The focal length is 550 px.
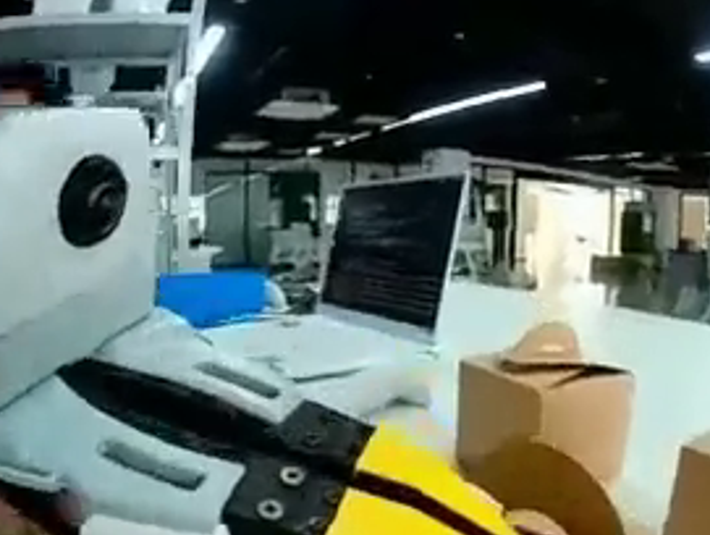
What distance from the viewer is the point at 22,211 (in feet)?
0.35

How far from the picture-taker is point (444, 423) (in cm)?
48.9

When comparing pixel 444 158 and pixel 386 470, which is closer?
pixel 386 470

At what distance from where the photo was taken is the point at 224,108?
19.008 ft

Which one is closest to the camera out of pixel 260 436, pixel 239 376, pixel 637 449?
pixel 260 436

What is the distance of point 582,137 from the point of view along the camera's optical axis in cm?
505.0

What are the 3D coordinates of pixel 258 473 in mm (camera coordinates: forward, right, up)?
(114, -22, -44)

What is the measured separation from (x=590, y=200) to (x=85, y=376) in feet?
18.05

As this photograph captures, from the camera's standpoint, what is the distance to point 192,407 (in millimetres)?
139

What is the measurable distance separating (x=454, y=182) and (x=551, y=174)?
488.9 cm

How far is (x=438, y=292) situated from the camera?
28.65 inches

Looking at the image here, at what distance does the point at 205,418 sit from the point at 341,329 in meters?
0.75

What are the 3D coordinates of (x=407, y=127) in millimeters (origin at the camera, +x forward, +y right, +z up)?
(5685, 519, 1490)

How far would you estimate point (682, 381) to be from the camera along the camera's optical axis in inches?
24.25

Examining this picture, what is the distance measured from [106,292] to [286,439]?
2.50 inches

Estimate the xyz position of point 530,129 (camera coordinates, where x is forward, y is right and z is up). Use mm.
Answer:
(5259, 1715, 1434)

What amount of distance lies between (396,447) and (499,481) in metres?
0.04

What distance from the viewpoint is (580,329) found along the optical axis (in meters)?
0.97

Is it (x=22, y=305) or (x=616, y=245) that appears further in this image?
(x=616, y=245)

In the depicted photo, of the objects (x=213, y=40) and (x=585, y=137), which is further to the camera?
(x=585, y=137)

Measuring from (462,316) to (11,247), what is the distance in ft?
3.21

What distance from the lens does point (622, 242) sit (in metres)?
4.95

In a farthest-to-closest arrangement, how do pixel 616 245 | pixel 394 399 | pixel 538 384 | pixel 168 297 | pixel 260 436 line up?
1. pixel 616 245
2. pixel 168 297
3. pixel 394 399
4. pixel 538 384
5. pixel 260 436
